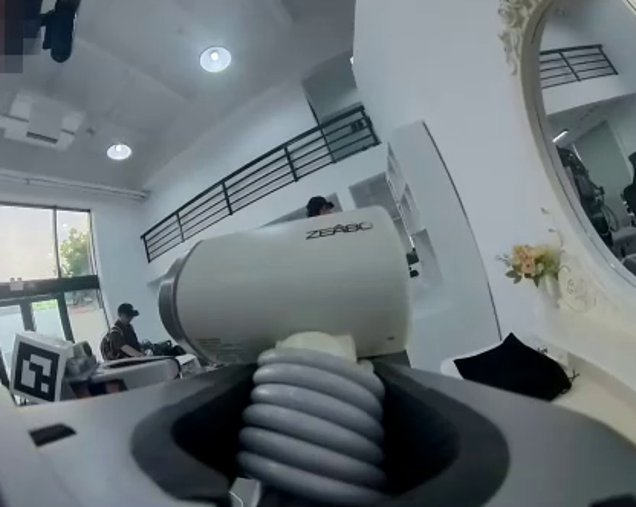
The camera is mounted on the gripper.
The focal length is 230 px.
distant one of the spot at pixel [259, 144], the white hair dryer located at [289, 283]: the spot at pixel [259, 144]
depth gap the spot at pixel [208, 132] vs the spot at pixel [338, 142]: 0.9 m
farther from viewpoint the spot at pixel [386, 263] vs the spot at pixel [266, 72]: the spot at pixel [266, 72]
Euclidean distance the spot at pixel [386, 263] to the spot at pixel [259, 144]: 4.8 m
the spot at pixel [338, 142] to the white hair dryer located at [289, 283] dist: 4.1 m
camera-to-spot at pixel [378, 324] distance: 0.1 m
